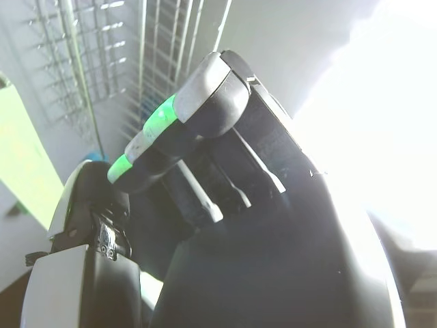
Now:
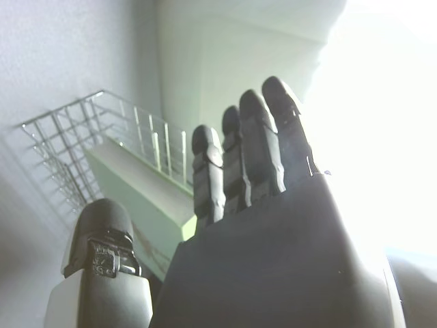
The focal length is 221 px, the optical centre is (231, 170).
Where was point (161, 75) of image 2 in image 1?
out of view
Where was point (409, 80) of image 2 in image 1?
out of view
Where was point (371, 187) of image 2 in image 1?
[391, 144]
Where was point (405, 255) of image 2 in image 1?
[386, 219]
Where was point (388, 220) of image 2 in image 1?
[388, 182]
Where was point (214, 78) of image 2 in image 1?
out of view
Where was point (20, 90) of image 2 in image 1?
out of view
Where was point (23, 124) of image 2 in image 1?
out of view
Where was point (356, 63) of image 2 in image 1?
out of view
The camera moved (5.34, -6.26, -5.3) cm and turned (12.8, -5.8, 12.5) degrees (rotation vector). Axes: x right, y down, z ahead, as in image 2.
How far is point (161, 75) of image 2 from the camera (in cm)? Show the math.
In image 1: out of view, so can't triangulate
Depth ≈ 41.7 cm
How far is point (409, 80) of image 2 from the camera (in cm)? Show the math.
In image 1: out of view, so can't triangulate
Depth ≈ 31.2 cm
